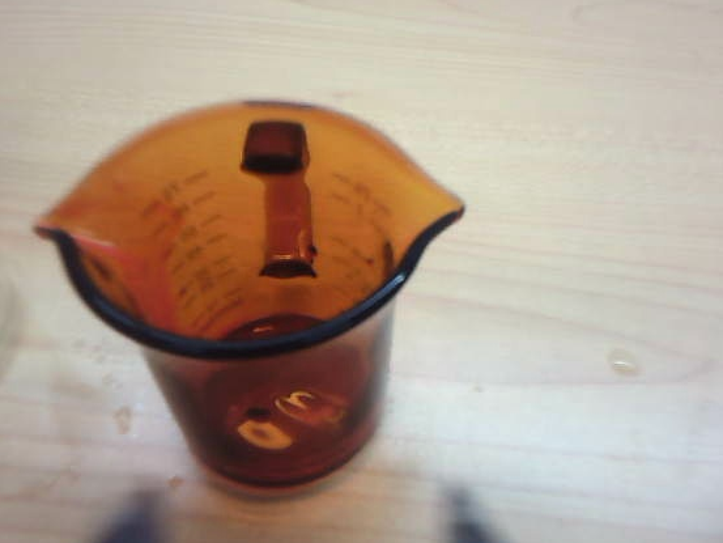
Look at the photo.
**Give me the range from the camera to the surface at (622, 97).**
0.239 meters

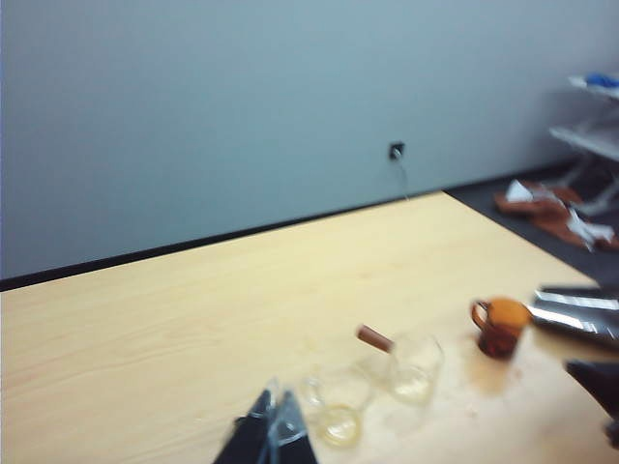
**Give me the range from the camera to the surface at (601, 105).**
2.938 meters

